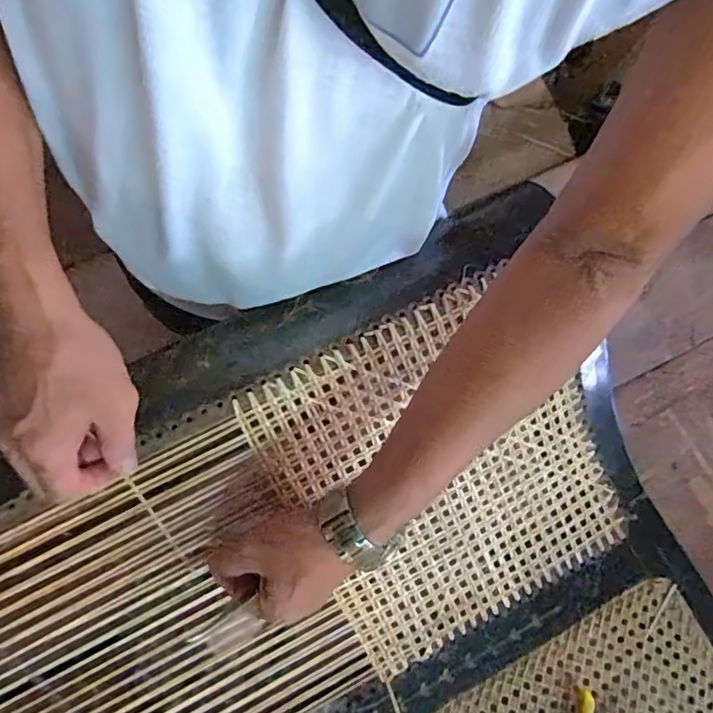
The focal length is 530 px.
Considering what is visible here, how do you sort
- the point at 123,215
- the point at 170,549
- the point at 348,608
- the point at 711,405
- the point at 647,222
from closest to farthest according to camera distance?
1. the point at 647,222
2. the point at 123,215
3. the point at 170,549
4. the point at 348,608
5. the point at 711,405

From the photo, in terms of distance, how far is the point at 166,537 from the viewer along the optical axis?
39.6 cm

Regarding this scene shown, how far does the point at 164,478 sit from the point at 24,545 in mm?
108

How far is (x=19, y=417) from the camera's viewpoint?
0.989ft

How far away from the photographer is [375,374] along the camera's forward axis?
1.425ft

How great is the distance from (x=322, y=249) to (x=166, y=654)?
1.159ft

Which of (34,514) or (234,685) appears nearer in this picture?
(34,514)

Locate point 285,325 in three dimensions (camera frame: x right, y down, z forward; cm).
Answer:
(-5.7, -2.2, 43.2)

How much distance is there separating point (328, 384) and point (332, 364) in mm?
16

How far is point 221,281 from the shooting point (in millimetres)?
413

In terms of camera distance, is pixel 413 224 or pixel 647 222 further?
pixel 413 224

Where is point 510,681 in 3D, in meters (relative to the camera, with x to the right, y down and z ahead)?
(0.145, 0.308, 0.471)

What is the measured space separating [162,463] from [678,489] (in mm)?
1394

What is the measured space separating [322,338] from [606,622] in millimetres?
387

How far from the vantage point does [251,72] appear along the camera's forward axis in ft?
0.818

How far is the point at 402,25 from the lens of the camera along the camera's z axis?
0.667 feet

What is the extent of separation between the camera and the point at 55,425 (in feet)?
0.995

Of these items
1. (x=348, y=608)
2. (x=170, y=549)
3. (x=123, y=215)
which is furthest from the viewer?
(x=348, y=608)

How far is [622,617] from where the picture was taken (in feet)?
1.626

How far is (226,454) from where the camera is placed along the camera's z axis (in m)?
0.406

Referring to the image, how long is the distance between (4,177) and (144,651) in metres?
0.361

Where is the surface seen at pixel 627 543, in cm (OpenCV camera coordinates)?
(27.0, 18.9, 52.0)
